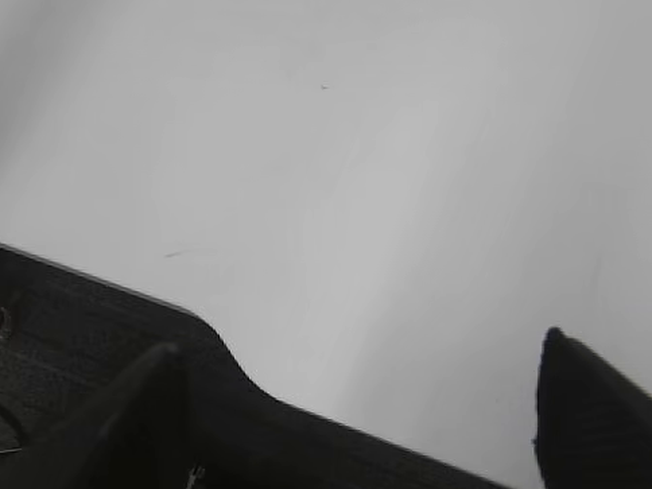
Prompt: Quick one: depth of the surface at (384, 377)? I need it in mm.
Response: 306

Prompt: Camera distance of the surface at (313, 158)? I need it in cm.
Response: 35.3

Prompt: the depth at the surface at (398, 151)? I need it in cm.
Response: 34.9

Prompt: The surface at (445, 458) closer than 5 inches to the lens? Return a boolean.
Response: false

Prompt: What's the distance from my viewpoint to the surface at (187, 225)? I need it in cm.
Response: 34.5

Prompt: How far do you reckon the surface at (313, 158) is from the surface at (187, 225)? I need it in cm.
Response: 7.4

